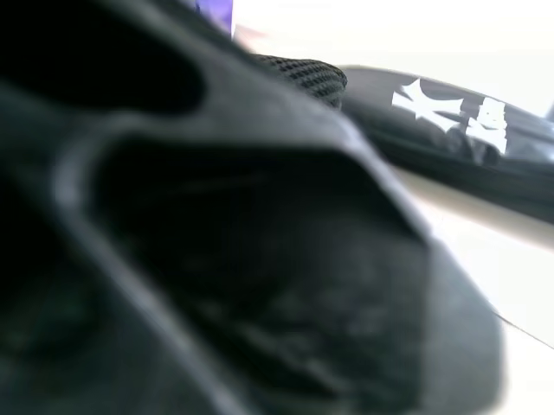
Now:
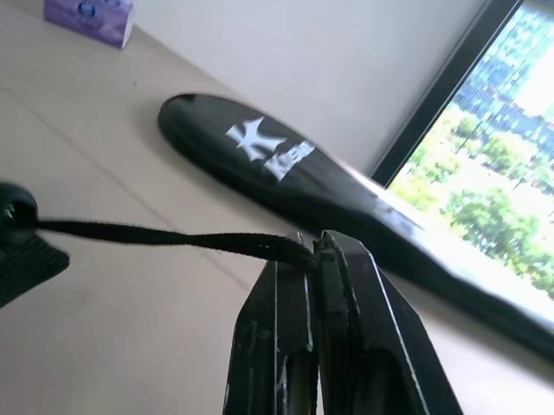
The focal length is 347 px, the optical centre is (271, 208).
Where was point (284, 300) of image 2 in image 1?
on the gripper
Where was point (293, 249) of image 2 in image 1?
on the gripper
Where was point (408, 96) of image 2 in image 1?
out of view
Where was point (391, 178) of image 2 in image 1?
out of view
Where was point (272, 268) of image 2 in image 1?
on the gripper
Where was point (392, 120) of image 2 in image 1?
out of view
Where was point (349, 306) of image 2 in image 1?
on the gripper
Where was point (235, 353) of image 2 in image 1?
on the gripper
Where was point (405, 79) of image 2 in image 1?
out of view
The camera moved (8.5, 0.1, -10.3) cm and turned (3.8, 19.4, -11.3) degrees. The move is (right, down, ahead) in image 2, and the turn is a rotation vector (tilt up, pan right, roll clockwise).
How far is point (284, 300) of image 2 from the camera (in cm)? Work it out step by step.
In image 1: it moves with the camera, so can't triangulate
Depth by eye ≈ 6.7 cm
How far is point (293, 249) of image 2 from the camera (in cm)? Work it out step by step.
In image 1: it moves with the camera, so can't triangulate
Depth by eye ≈ 7.8 cm
